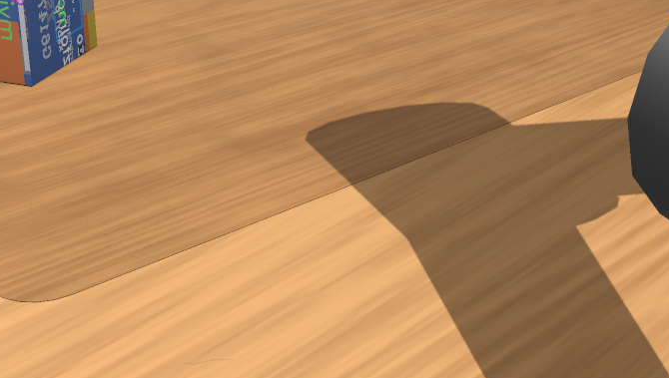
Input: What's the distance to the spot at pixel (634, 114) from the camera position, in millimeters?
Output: 208
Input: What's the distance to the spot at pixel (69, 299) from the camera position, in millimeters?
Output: 359
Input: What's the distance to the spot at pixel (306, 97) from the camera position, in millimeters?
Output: 507
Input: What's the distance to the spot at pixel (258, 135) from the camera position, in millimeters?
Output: 471
